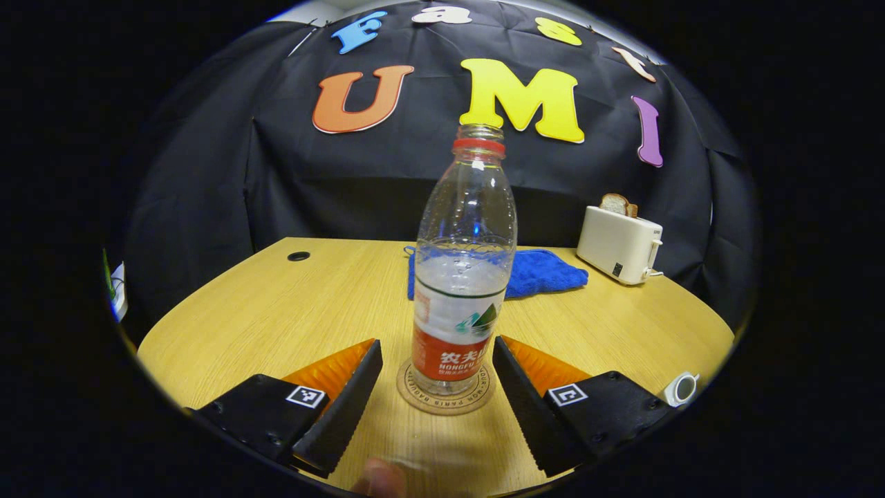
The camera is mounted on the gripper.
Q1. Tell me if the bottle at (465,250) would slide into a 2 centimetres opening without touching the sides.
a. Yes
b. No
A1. b. No

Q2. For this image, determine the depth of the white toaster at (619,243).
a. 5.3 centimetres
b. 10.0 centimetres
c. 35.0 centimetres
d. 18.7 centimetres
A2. c. 35.0 centimetres

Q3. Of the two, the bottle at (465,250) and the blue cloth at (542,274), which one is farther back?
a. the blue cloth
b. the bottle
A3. a. the blue cloth

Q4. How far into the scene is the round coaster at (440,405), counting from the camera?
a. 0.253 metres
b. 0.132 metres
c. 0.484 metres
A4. b. 0.132 metres

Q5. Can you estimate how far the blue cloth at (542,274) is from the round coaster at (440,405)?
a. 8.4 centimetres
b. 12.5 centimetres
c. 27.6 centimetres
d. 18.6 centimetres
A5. c. 27.6 centimetres

